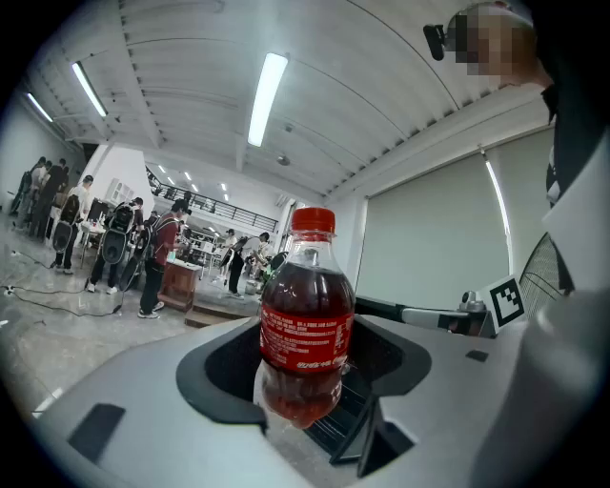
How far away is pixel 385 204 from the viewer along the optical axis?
70.49 inches

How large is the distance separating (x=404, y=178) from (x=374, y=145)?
0.569m

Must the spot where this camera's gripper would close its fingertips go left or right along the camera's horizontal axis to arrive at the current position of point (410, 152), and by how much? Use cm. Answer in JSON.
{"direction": "right", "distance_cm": 118.7}

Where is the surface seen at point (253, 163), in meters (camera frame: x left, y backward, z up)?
(0.980, -2.388, 1.503)

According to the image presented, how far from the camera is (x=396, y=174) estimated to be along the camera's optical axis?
60.99 inches

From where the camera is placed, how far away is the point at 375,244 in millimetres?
1825

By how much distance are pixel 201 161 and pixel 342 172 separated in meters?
2.549

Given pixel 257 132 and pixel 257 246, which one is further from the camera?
pixel 257 246

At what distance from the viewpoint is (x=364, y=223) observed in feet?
6.867

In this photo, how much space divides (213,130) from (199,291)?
9.189 ft

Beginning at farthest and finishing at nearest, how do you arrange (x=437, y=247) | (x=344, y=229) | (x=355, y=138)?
(x=344, y=229) > (x=355, y=138) > (x=437, y=247)

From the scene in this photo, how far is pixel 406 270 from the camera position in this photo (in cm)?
133.2

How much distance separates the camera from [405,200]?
1.508 meters

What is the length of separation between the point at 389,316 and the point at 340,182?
2399 millimetres

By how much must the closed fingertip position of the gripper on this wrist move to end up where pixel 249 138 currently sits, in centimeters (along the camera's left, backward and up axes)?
(69.2, -134.1, 133.3)

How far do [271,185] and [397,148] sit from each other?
2157mm

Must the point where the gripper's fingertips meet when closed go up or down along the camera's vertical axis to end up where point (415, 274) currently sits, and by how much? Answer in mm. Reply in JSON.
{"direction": "down", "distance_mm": 247}

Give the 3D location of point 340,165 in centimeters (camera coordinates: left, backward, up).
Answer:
(-53.8, -203.2, 121.9)

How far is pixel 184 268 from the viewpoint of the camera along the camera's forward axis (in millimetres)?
1682

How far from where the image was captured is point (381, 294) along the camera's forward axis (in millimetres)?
1533

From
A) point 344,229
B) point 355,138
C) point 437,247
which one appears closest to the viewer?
point 437,247

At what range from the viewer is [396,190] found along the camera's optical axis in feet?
5.464

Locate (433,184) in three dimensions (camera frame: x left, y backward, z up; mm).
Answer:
(-1374, -1190, 646)

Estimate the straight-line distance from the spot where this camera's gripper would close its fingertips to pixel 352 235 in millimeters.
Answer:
2020

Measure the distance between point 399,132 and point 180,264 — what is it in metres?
3.324

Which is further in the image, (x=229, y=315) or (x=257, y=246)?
(x=257, y=246)

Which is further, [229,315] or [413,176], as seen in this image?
[229,315]
